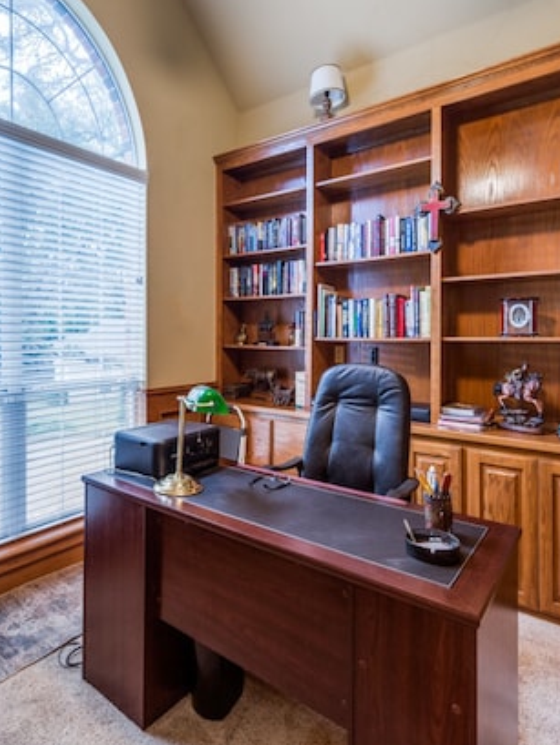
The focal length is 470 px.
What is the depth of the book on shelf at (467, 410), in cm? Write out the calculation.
Opposite edges: (441, 409), (488, 410)
Physical size ≈ 24.1 cm
Size in the image = √((488 - 441)² + (410 - 409)²) = 47 px
Distance from the camera = focal length · physical size / size in the image = 470 · 24.1 / 47 = 241.0 cm
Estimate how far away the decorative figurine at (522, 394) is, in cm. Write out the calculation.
Opposite edges: (522, 364), (522, 431)
Physical size ≈ 33.6 cm
Size in the image = 431 - 364 = 67 px
Distance from the camera = focal length · physical size / size in the image = 470 · 33.6 / 67 = 235.7 cm
